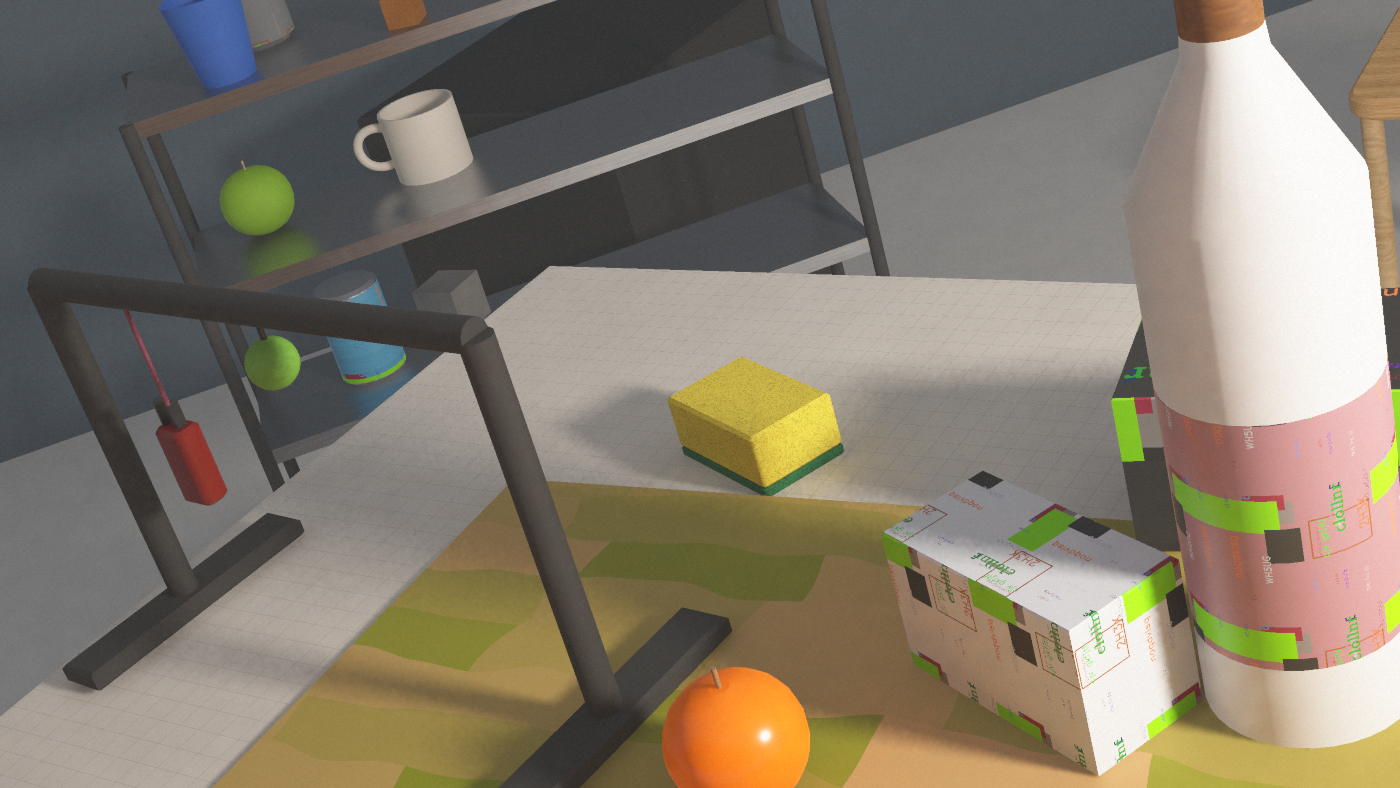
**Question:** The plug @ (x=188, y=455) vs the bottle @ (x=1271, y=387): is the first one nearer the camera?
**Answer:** nope

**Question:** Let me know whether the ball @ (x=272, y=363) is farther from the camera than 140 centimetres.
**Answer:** nope

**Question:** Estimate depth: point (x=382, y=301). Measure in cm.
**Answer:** 208.6 centimetres

